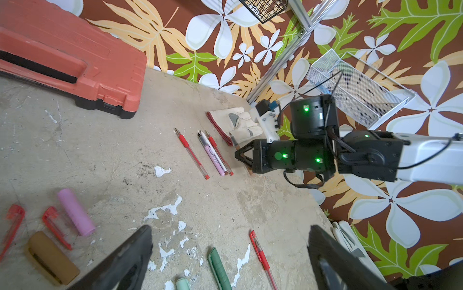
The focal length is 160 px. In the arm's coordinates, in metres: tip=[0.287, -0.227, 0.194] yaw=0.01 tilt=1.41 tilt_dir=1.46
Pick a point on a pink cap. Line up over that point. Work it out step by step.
Pink cap: at (78, 214)
Going straight down, the gripper lands: below the picture
Error right in the picture ≈ -0.096 m
Error up in the picture ≈ 0.057 m
Picture right, in the arm's axes = (cos(yaw), sin(yaw)) = (cos(0.01), sin(0.01)) = (1.000, 0.010)
Picture up, in the arm's axes = (-sin(yaw), cos(yaw)) = (-0.010, 1.000)
Move = error right * picture right + error up * picture up = -0.096 * (1.000, 0.010) + 0.057 * (-0.010, 1.000) = (-0.097, 0.056) m
New position = tip + move = (0.287, -0.227) + (-0.097, 0.056) = (0.190, -0.171) m
Length of the move = sqrt((-0.097)^2 + 0.056^2) = 0.112 m
Lined up already (within 0.02 m)? 0.112 >= 0.02, so no
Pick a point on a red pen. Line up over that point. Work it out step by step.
Red pen: at (180, 136)
Going straight down, the gripper lands: below the picture
Error right in the picture ≈ -0.019 m
Error up in the picture ≈ 0.261 m
Picture right, in the arm's axes = (cos(yaw), sin(yaw)) = (cos(0.01), sin(0.01)) = (1.000, 0.010)
Picture up, in the arm's axes = (-sin(yaw), cos(yaw)) = (-0.010, 1.000)
Move = error right * picture right + error up * picture up = -0.019 * (1.000, 0.010) + 0.261 * (-0.010, 1.000) = (-0.022, 0.261) m
New position = tip + move = (0.287, -0.227) + (-0.022, 0.261) = (0.265, 0.034) m
Length of the move = sqrt((-0.022)^2 + 0.261^2) = 0.262 m
Lined up already (within 0.02 m)? 0.262 >= 0.02, so no
